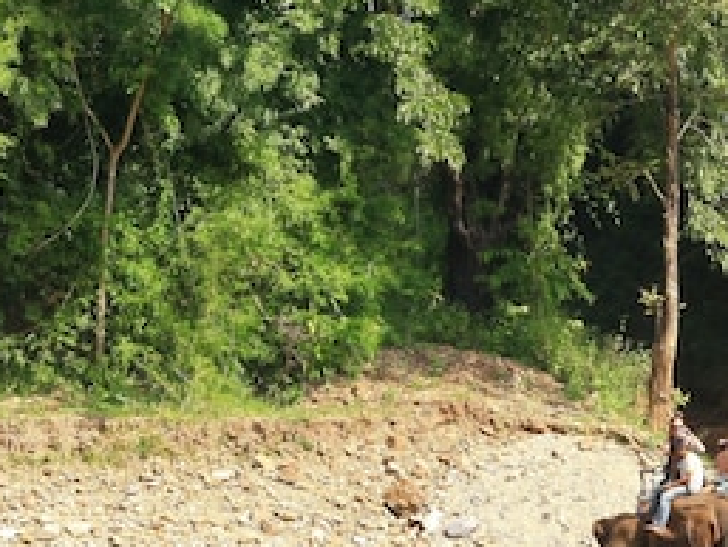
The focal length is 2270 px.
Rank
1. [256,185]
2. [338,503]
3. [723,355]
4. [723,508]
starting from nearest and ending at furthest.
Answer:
[723,508] < [338,503] < [256,185] < [723,355]

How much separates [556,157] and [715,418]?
573 centimetres

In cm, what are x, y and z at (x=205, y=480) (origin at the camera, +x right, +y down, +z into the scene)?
(-177, 231, 2551)

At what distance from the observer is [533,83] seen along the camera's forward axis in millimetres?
30553

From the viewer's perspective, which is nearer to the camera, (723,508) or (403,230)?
(723,508)

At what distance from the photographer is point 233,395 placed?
93.0ft

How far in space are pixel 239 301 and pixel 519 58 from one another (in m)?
5.03

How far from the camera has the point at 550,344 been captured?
101 ft

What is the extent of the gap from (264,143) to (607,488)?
707 cm

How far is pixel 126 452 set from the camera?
1020 inches

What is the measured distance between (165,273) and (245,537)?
552 cm

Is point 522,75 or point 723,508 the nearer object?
point 723,508

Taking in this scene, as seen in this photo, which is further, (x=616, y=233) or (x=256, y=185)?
(x=616, y=233)

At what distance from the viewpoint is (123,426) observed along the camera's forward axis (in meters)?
26.3

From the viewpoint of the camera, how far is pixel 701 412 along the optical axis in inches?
1362

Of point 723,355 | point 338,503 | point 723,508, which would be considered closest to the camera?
point 723,508

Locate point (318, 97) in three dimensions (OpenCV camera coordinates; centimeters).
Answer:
(-58, -229, 2996)

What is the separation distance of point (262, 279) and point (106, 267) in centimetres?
216

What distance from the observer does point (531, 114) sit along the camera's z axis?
30.6m

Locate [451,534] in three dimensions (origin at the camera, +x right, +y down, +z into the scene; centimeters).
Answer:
(96, 287, 2493)

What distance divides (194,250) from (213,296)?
680 mm

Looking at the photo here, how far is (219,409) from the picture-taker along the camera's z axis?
90.8ft

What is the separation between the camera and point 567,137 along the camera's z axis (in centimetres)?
3058
